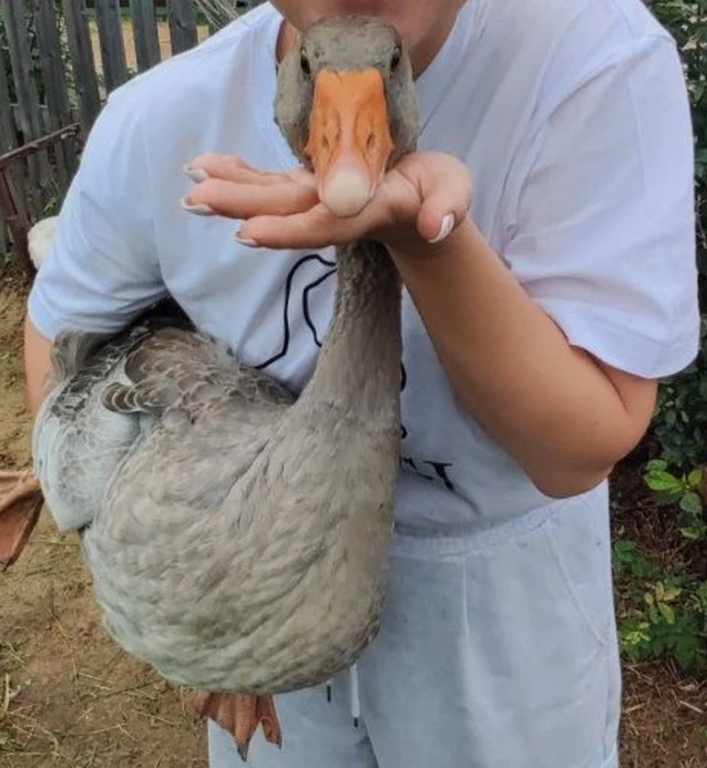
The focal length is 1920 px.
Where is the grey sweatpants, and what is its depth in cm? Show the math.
Pixel: (476, 658)
Edge pixels: (212, 765), (611, 581)
Apparent size = √((611 - 212)² + (765 - 581)²) = 439 px
Physical size ≈ 32.0 cm
Distance = focal length · physical size / apparent size = 1920 · 32.0 / 439 = 140.0 cm
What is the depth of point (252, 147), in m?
1.25
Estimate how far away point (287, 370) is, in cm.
132.2
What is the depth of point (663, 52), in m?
1.16
